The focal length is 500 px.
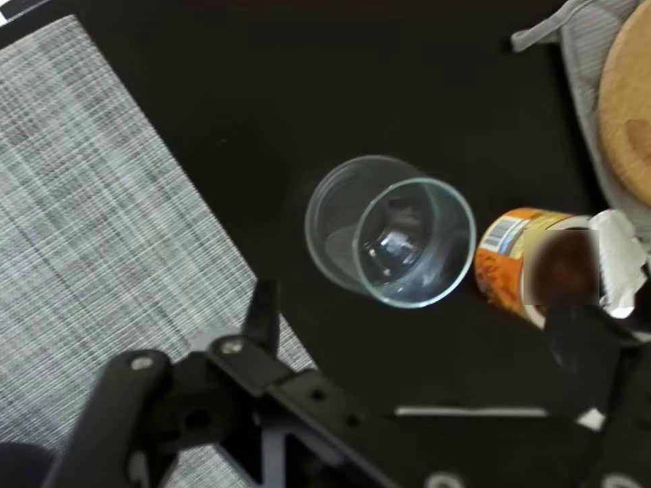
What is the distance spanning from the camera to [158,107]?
31.9 cm

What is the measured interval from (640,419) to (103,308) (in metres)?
0.32

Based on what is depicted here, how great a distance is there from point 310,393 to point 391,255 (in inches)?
10.05

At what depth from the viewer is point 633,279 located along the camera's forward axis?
363 mm

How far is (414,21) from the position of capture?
35.3 centimetres

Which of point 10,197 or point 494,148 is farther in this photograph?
point 494,148

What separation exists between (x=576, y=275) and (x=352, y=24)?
0.795ft

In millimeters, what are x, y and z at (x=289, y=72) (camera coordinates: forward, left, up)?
(337, 25, 116)

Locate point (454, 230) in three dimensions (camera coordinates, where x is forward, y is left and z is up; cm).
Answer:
(30.5, -7.9, 0.8)

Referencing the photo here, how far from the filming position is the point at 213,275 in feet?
1.14

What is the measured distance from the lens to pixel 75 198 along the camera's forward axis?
0.32 m

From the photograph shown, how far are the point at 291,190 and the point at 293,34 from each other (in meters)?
0.10

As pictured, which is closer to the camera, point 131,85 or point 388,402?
point 131,85

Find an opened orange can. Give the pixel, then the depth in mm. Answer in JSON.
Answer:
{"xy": [503, 265], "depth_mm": 366}

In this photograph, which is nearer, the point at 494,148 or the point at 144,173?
the point at 144,173

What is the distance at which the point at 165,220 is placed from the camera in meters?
0.33

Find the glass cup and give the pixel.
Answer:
(401,251)

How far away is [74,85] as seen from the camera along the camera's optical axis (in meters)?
0.30

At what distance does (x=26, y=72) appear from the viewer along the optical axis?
0.970 ft
